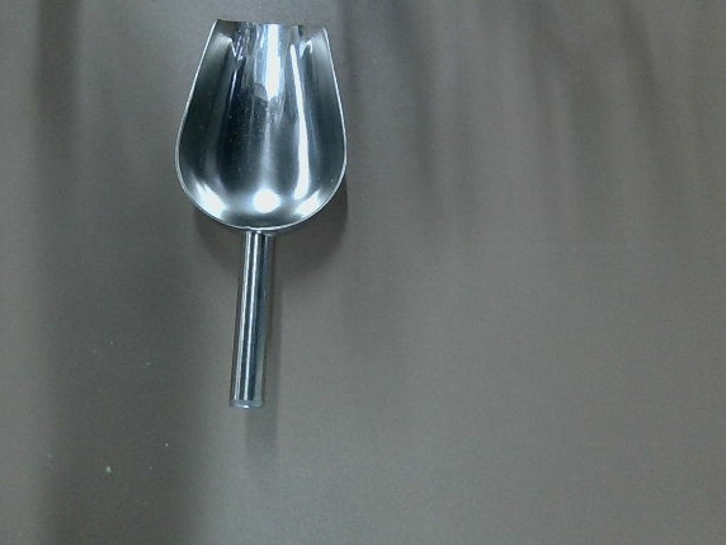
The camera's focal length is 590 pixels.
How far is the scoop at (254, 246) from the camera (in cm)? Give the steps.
Real size ≈ 23.0 cm
Opposite edges: (244, 407), (269, 24)
Size in the image = sqrt((269 - 244)^2 + (407 - 24)^2) = 384 px
Depth = focal length * real size / size in the image = 590 * 23.0 / 384 = 35.3 cm
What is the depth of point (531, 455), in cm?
35.9
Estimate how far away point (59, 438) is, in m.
0.352
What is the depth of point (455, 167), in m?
0.376
